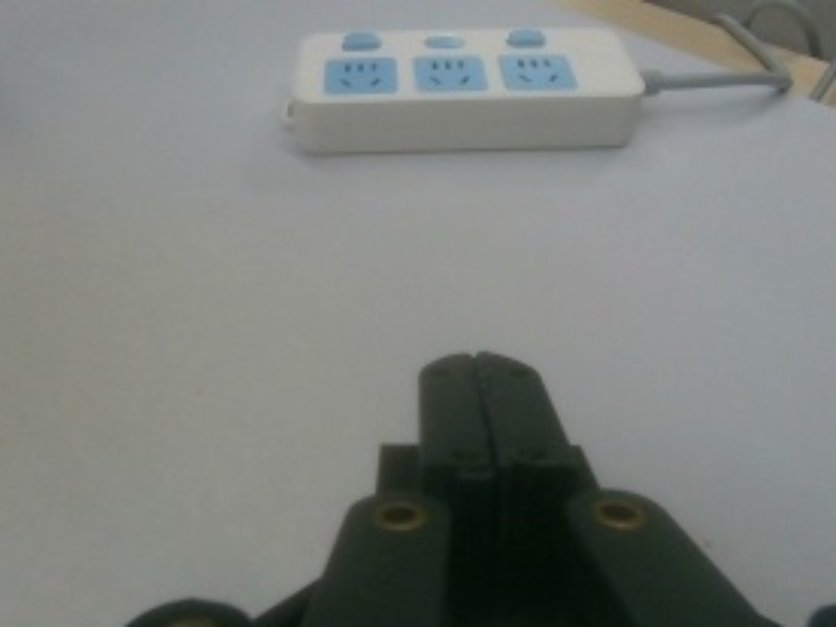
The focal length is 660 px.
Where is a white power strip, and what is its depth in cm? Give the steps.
Pixel: (525, 86)
Opposite edges: (294, 94), (642, 85)
Apparent size = √((642 − 294)² + (94 − 85)²) = 348 px
Real size ≈ 16.2 cm
Depth = focal length × real size ÷ apparent size = 660 × 16.2 ÷ 348 = 30.7 cm
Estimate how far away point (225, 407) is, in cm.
22.9
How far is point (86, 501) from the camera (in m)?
0.206
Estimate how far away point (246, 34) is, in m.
0.403
